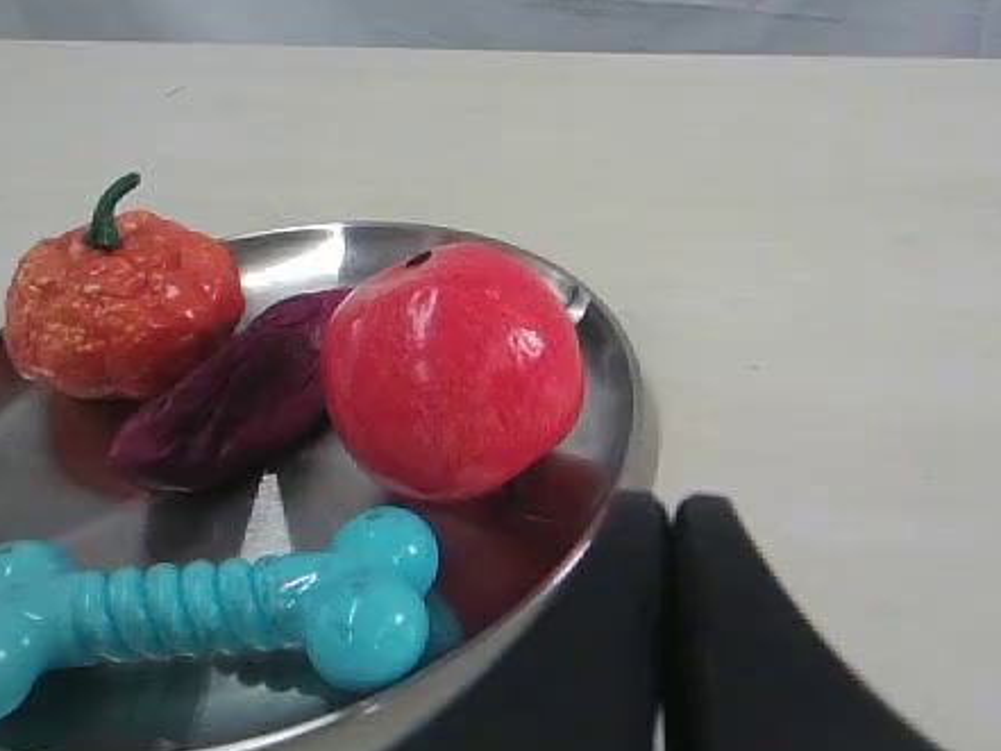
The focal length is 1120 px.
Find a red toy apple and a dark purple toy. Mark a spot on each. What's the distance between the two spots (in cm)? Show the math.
Red toy apple: at (455, 370), depth ≈ 32.0 cm
Dark purple toy: at (228, 395), depth ≈ 38.0 cm
Difference in the image plane ≈ 8.7 cm
Depth difference = 38.0 − 32.0 = 6.0 cm
Straight-line distance = √(difference in the image plane² + depth difference²) = √(8.7² + 6.0²) = 10.6 cm
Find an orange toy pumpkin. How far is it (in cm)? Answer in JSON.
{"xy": [121, 302], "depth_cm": 40.0}
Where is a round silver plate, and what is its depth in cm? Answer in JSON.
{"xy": [613, 411], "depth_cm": 40.1}
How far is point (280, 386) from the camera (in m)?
0.386
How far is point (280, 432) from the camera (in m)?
0.385
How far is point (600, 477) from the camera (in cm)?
37.5
